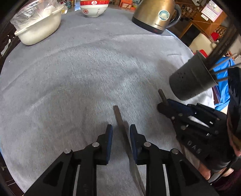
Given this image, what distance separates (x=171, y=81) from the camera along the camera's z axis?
7.33 inches

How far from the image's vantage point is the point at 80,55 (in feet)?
0.506

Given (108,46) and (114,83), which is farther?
(108,46)

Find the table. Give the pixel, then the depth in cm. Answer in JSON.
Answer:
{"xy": [75, 67], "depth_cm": 14.3}

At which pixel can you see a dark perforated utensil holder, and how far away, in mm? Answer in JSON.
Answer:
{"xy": [191, 78], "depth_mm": 134}

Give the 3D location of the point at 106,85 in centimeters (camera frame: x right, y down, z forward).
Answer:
(-2.2, -2.8, 14.5)

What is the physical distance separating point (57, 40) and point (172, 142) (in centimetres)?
35.3

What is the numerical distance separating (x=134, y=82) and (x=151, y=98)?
4.1cm

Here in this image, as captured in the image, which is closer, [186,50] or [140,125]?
[140,125]

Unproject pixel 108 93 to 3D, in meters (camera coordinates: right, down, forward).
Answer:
(-0.019, -0.015, 0.142)

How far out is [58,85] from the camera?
126 millimetres

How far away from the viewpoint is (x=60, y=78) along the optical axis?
0.131m

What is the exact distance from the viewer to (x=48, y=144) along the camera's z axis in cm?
9.4

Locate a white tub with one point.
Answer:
(39, 28)

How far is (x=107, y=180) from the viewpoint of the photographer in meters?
0.096

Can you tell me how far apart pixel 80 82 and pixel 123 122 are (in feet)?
0.303

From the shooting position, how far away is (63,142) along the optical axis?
0.103 m

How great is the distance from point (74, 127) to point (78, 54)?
138mm

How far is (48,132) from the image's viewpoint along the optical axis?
0.100 metres

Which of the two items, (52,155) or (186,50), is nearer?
(52,155)

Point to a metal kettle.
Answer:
(156,15)
